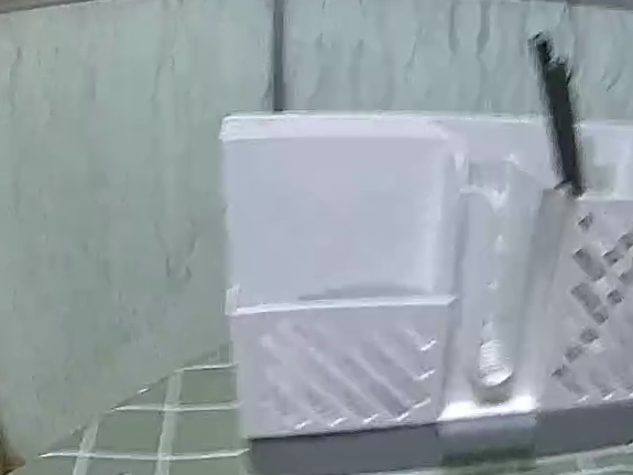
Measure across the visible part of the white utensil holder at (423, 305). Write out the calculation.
Physical size ≈ 18.5 cm
Edges: (460, 116), (470, 454)
Size in the image = √((470 − 460)² + (454 − 116)²) = 338 px
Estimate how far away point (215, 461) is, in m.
0.378
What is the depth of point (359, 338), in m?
0.319
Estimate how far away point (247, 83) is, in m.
0.644
